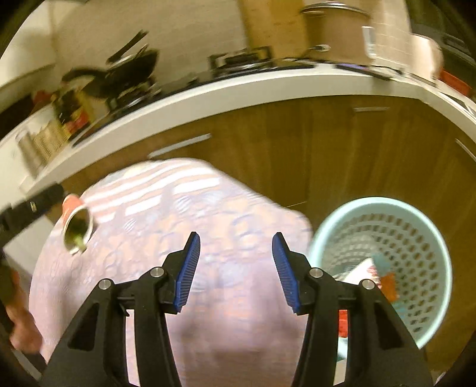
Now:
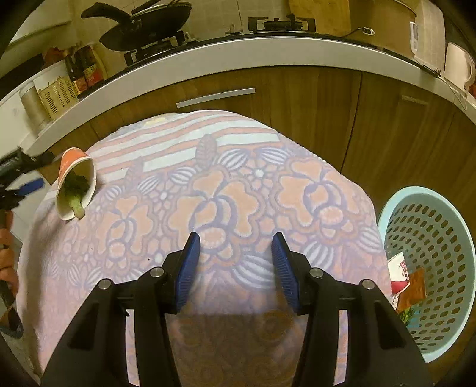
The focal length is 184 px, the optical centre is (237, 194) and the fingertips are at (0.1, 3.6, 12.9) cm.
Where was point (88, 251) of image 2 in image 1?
[91, 275]
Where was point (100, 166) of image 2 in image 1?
[94, 210]
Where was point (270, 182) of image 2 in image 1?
[209, 219]
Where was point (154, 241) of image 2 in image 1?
[134, 264]
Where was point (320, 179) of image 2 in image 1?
[246, 214]
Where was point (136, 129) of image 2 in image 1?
[119, 179]
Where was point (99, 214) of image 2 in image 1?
[97, 248]
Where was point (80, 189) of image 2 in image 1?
[81, 229]
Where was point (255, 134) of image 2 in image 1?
[202, 180]
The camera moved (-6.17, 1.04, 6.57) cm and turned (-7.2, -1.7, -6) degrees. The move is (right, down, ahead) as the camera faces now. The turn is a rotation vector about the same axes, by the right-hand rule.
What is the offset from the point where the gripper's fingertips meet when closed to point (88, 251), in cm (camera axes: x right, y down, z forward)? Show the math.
In image 1: (91, 275)
Lens distortion: too large to triangulate
Depth by eye ≈ 14.5 cm
Right of the camera ≈ -16.4 cm
Down from the camera ≈ 6.4 cm
From the fingertips = (right, down, depth) - fingertips = (-16.4, 6.4, 14.5) - (0.1, 3.6, 12.9) = (-16.5, 2.8, 1.6) cm
Would closing now pinch that exact spot? no
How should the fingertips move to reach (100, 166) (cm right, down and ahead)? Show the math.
In image 1: (94, 210)
Lens distortion: too large to triangulate
Depth by eye ≈ 23.4 cm
Right of the camera ≈ -22.2 cm
Down from the camera ≈ -4.4 cm
From the fingertips = (right, down, depth) - fingertips = (-22.2, -4.4, 23.4) - (0.1, 3.6, 12.9) = (-22.3, -8.0, 10.5) cm
Would closing now pinch that exact spot? no
